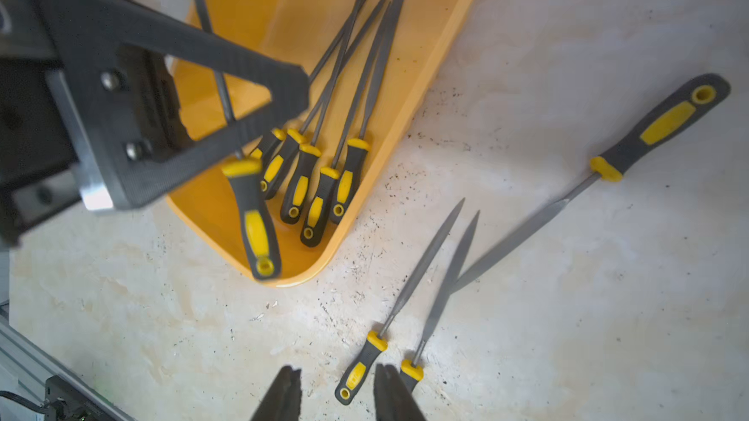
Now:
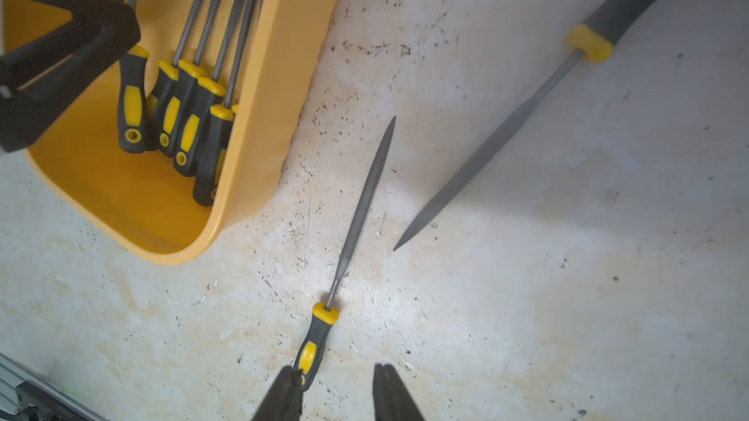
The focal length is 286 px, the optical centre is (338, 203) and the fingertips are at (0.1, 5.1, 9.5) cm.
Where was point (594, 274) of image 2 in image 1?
[602, 334]
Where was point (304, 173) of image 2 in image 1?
[372, 224]
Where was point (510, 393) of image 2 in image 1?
out of view
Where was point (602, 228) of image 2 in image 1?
[610, 299]
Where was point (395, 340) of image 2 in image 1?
[434, 370]
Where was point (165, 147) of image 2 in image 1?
[260, 189]
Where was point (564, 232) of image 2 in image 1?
[580, 299]
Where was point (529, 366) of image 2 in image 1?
[546, 404]
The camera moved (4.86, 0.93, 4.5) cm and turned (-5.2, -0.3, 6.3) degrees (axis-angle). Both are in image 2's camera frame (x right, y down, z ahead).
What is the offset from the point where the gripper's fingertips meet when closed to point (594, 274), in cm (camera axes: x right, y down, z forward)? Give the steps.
In image 1: (602, 334)
Lens distortion: small
With the camera's turn undone = (602, 334) rotated by (5.2, 0.3, -6.3) degrees = (607, 276)
Shift in x = 607 - 594 = 13 px
Pixels from centre = 607 - 338 = 269 px
Depth = (focal length · move right - pixels from centre · move ahead) / shift = (286 · 4.86 - 269 · 4.5) / 13 = (1389.96 - 1210.5) / 13 = 179.46 / 13 = 13.8 cm
Right of the camera ≈ 12.4 cm
Down from the camera ≈ 3.2 cm
Offset = (right, down, depth) - fingertips = (12.4, 3.2, 13.8) - (0.1, 5.1, 9.5) = (12.3, -1.9, 4.3) cm
Would closing now pinch that exact spot? no
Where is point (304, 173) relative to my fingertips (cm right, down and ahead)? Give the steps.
In image 1: (372, 224)
Lens distortion: small
With the camera's turn undone = (372, 224) rotated by (5.2, 0.3, -6.3) degrees = (374, 194)
Shift in x = 374 - 304 = 70 px
Pixels from centre = 374 - 338 = 36 px
Depth = (focal length · move right - pixels from centre · move ahead) / shift = (286 · 4.86 - 36 · 4.5) / 70 = (1389.96 - 162) / 70 = 1227.96 / 70 = 17.5 cm
Right of the camera = (x - centre x) · depth / focal length = (304 - 338) · 17.5 / 286 = -2.1 cm
Down from the camera = (y - centre y) · depth / focal length = (173 - 203) · 17.5 / 286 = -1.8 cm
Offset = (right, down, depth) - fingertips = (-2.1, -1.8, 17.5) - (0.1, 5.1, 9.5) = (-2.2, -6.9, 8.0) cm
Would closing now pinch that exact spot? no
